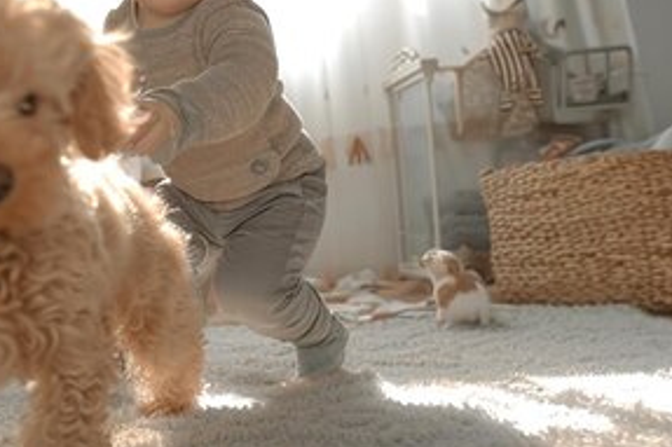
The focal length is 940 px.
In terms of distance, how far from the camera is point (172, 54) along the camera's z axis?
140cm

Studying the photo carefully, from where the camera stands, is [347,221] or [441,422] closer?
[441,422]

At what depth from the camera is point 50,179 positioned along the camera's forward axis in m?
0.79

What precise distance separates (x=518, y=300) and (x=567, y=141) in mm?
670

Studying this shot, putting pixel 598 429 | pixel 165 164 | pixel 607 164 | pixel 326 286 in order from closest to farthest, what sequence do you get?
pixel 598 429 < pixel 165 164 < pixel 607 164 < pixel 326 286

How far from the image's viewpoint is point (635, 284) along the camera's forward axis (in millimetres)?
2395

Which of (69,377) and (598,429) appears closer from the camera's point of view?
(69,377)

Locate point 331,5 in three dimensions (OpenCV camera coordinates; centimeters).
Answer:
(-2, -76, 323)

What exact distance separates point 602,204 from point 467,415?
1.38 metres

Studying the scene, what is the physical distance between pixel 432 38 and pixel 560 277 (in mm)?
1143

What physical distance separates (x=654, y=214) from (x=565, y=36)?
1026 millimetres

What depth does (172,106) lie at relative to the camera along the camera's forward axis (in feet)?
3.56

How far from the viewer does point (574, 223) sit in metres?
2.43

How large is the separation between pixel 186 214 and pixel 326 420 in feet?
1.72

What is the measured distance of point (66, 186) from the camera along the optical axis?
2.81ft

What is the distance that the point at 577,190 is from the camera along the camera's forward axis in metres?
2.43

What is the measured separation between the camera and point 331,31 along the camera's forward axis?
10.6 feet

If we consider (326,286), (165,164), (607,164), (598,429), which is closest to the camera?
(598,429)

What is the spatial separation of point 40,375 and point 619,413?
69 centimetres

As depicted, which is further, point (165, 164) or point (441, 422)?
point (165, 164)

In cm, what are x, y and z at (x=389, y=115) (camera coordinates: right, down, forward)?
(18, -37, 324)

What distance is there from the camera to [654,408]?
1.21m

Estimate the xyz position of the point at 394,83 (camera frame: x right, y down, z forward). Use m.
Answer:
(0.19, -0.46, 3.08)
